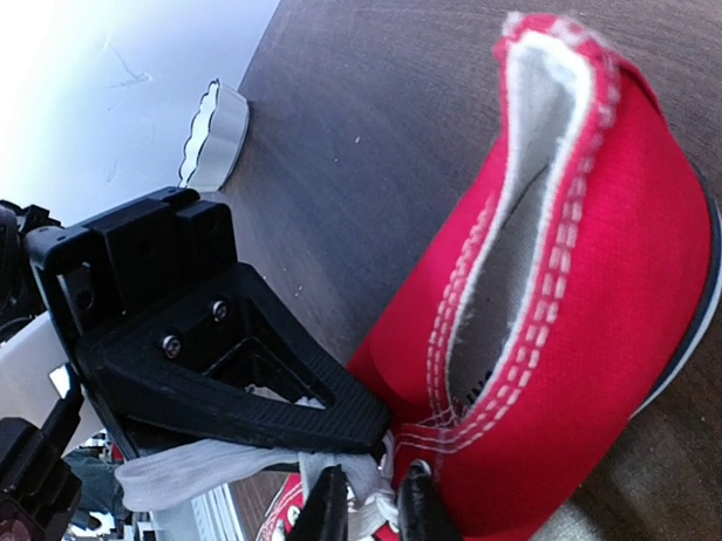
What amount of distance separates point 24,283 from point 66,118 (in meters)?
0.494

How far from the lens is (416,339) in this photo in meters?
0.089

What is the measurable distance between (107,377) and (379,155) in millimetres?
158

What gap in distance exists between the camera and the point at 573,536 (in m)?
0.086

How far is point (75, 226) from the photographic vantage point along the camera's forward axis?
10.2 cm

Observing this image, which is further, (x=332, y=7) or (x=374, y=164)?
(x=332, y=7)

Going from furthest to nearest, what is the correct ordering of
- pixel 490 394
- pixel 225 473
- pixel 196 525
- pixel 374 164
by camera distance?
1. pixel 196 525
2. pixel 374 164
3. pixel 225 473
4. pixel 490 394

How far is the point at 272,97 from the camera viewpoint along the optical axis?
1.169 ft

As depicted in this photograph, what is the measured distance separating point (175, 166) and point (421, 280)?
1.967 feet

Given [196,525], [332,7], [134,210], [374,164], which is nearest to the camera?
[134,210]

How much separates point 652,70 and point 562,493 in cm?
12.0

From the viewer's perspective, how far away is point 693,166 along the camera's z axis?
3.10 inches

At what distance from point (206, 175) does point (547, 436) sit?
1.368 ft

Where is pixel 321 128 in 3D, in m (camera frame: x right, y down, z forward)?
(-0.026, -0.095, 0.255)

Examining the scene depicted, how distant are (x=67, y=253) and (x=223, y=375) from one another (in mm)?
63

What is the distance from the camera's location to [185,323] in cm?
11.0

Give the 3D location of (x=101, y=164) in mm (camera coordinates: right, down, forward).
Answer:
(-411, -167, 522)

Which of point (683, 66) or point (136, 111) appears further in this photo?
point (136, 111)

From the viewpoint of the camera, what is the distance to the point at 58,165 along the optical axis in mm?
491

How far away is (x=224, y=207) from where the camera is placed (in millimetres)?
132

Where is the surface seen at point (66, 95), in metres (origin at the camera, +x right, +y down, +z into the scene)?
(-0.435, -0.257, 0.435)

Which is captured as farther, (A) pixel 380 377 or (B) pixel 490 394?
(A) pixel 380 377

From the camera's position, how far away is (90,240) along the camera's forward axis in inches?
3.93
